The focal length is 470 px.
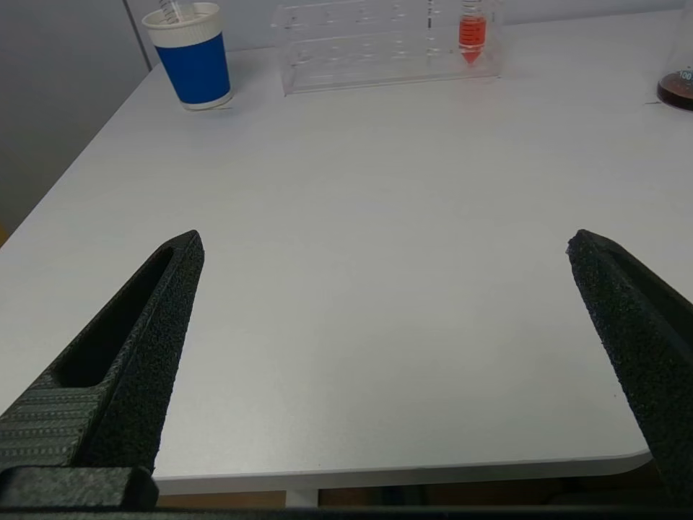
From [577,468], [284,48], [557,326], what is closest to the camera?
[577,468]

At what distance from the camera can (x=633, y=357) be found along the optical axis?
0.092 meters

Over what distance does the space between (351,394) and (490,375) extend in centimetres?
7.1

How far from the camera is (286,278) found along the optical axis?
304 millimetres

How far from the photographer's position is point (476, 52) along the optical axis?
500 millimetres

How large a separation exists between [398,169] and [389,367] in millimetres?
194

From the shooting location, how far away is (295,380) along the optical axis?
9.63 inches

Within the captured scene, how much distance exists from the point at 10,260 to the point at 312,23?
38.5cm

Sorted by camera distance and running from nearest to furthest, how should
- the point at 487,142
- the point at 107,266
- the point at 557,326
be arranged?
the point at 557,326, the point at 107,266, the point at 487,142

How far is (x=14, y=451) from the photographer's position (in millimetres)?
64

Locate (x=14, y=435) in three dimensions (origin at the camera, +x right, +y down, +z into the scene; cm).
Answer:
(-4.7, 2.5, 6.6)

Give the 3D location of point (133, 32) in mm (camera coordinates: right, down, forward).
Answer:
(-310, -332, 674)

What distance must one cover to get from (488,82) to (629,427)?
396 mm

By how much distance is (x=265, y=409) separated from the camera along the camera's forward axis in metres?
0.235

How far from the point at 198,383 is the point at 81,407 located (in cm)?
18.9

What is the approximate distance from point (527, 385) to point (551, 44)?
0.501m

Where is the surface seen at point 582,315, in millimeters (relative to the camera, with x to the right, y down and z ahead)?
(131, 31, 257)

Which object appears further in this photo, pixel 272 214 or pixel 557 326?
pixel 272 214

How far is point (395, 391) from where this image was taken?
0.234m

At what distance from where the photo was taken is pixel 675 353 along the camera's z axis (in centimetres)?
7.9

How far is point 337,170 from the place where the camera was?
396 mm

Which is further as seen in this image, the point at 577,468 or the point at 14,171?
the point at 14,171

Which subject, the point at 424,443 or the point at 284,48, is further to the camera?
the point at 284,48
